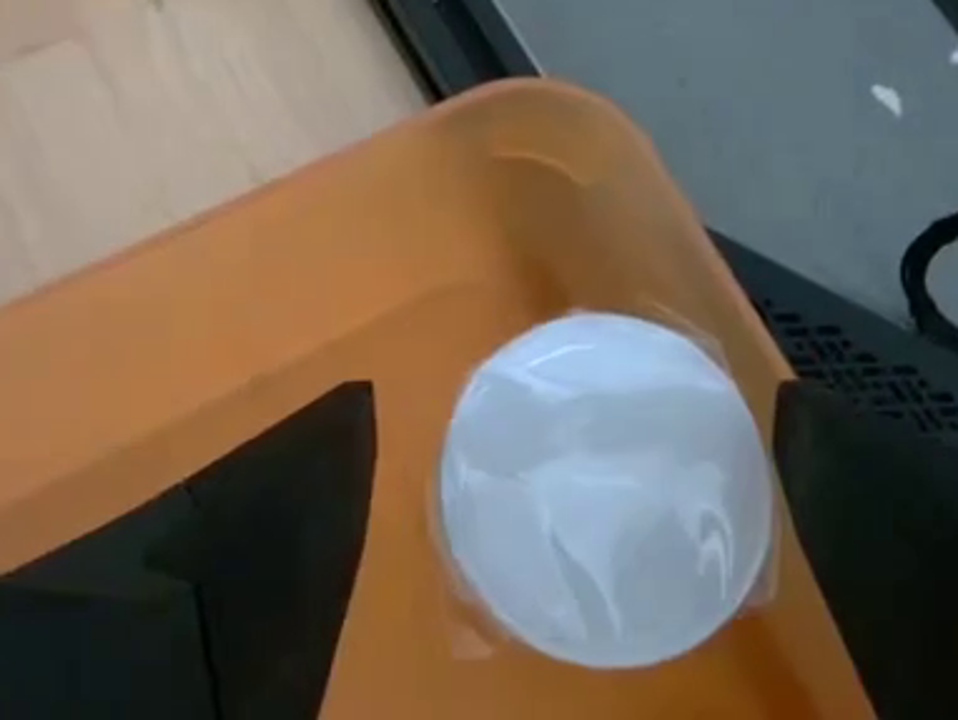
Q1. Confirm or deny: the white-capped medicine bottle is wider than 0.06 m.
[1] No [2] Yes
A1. 1

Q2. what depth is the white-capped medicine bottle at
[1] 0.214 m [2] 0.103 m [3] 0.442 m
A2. 2

